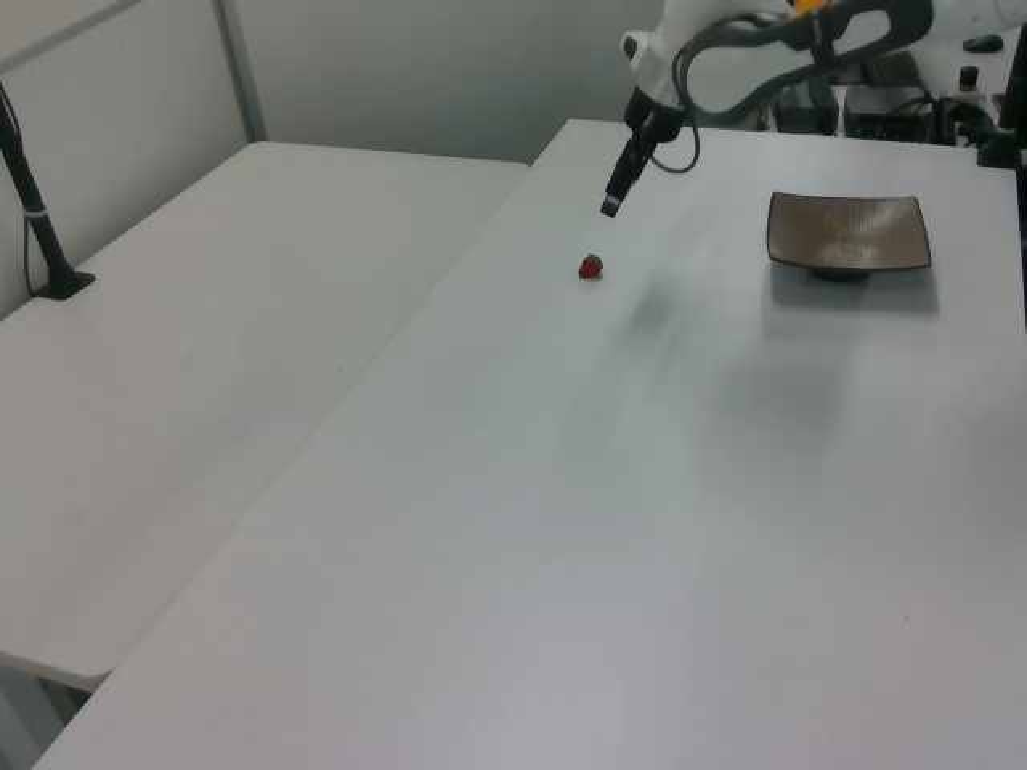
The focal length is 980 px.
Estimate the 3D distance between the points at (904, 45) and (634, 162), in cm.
35.6
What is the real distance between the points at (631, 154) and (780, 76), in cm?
25.0
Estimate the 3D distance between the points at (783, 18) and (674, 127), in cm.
18.8
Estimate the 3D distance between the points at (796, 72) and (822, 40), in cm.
3.9
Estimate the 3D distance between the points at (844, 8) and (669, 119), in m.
0.29
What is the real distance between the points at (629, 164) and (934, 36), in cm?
38.5
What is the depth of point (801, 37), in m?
0.97
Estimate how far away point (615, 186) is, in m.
1.24
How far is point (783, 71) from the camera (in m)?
0.99
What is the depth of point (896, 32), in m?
0.93
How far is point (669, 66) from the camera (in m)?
1.14
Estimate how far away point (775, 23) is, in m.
1.06
